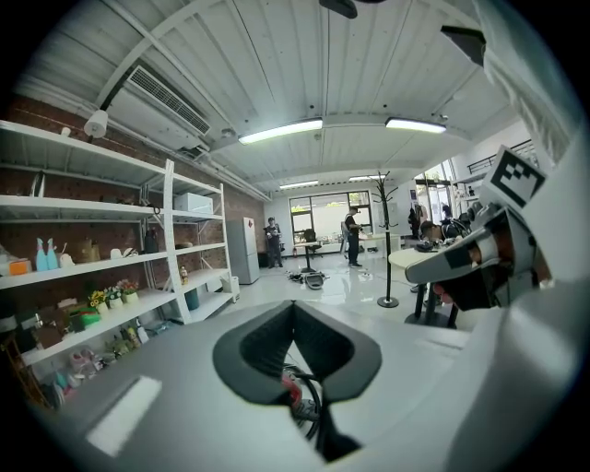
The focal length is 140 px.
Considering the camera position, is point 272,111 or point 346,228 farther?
point 346,228

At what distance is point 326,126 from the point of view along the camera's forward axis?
1.570 meters

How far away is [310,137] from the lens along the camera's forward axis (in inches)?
83.77

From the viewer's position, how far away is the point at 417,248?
1.100 m

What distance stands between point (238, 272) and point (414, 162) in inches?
208.96

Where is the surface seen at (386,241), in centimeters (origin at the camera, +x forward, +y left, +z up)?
(140.8, -103.2, -5.0)

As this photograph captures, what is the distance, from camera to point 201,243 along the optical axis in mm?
2028

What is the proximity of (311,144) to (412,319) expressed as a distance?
2994 mm

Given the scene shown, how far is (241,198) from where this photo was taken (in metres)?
3.585

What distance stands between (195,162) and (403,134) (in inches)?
143.81

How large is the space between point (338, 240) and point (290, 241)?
176.3 cm

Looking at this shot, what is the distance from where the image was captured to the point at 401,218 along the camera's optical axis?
4.563m

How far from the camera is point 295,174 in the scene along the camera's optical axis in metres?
3.353

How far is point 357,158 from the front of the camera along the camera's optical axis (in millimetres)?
2938

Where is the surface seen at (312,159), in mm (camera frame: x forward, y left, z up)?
(2945, -391, 1782)

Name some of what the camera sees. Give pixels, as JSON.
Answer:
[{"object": "red vacuum", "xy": [292, 387]}]

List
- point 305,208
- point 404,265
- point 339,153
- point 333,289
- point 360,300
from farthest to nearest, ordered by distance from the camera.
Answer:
point 305,208 > point 339,153 > point 333,289 > point 360,300 > point 404,265

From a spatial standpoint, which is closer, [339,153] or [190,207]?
[190,207]
